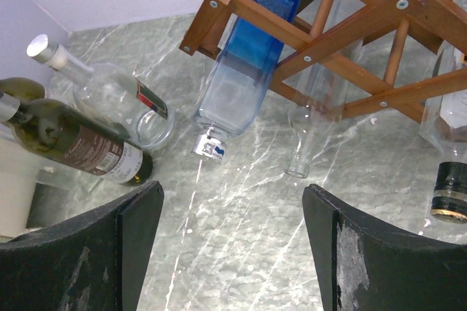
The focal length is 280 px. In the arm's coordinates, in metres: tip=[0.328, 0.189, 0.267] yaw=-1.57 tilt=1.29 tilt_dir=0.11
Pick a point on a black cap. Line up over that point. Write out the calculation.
Black cap: pixel (455, 179)
Where the gripper would land: (307, 239)
Gap right in the picture ≈ 0.151 m
Gap up in the picture ≈ 0.038 m
Picture right, in the arm's axes = (cos(yaw), sin(yaw)) = (cos(-1.57), sin(-1.57)) = (0.001, -1.000)
Picture up, in the arm's axes = (-sin(yaw), cos(yaw)) = (1.000, 0.001)
Move = gap right × picture right + gap up × picture up = 0.151 × (0.001, -1.000) + 0.038 × (1.000, 0.001) = (0.038, -0.151) m
Goal = tip + move = (0.328, 0.189) + (0.038, -0.151) = (0.366, 0.038) m
Distance to move = √(0.038² + (-0.151)²) = 0.156 m
Already lined up (within 0.02 m)? 0.156 ≥ 0.02, so no
